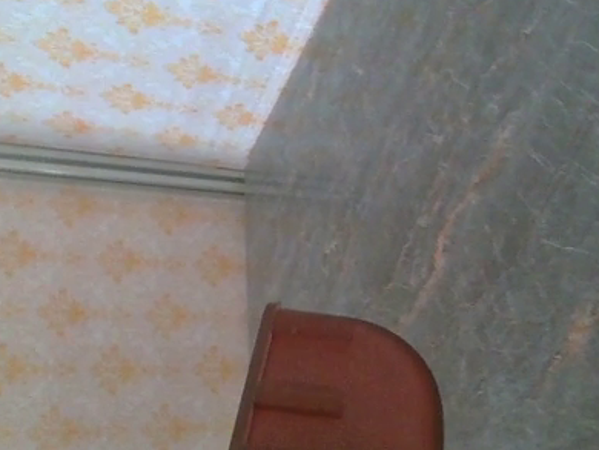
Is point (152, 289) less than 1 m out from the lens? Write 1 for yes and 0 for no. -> 1
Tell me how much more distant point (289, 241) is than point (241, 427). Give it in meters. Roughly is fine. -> 0.54 m
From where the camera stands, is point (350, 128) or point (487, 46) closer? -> point (487, 46)
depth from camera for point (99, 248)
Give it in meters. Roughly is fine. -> 0.79 m
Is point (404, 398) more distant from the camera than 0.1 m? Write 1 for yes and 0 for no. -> 0
